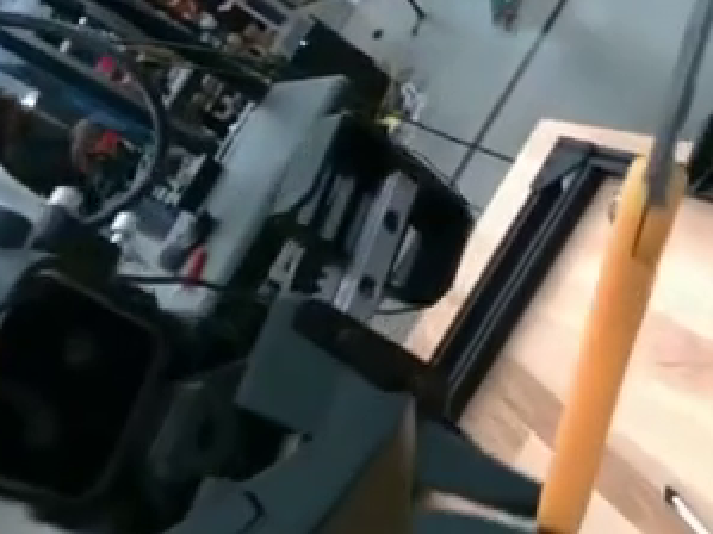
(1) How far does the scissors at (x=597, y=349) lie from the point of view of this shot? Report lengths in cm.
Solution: Close to 12.2 centimeters.
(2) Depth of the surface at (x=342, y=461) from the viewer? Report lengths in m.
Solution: The camera is 0.083 meters from the surface at (x=342, y=461).
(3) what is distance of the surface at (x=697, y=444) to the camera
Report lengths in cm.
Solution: Close to 46.3 centimeters.
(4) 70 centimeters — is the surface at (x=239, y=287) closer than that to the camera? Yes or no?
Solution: No
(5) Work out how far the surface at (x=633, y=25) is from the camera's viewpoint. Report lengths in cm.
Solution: Somewhere near 247.9 centimeters.
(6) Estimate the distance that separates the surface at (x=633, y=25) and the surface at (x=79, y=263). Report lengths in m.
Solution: The distance is about 2.621 meters.
